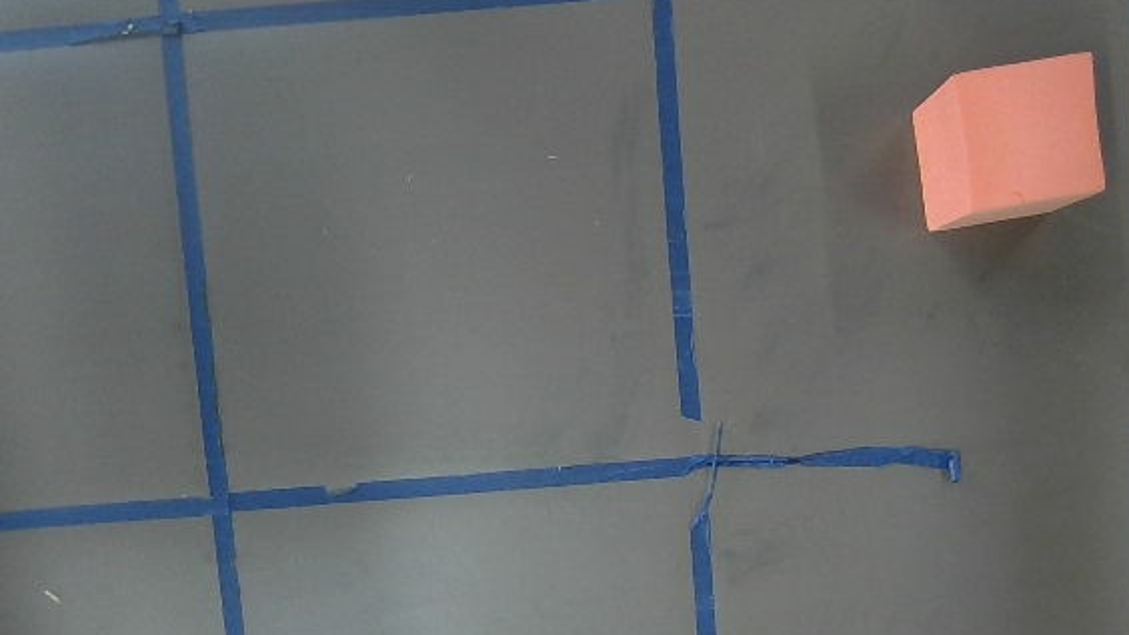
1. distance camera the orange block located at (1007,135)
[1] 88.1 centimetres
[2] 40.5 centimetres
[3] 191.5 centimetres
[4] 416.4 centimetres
[2] 40.5 centimetres
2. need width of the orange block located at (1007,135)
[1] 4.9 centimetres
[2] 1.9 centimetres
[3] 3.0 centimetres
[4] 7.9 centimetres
[4] 7.9 centimetres
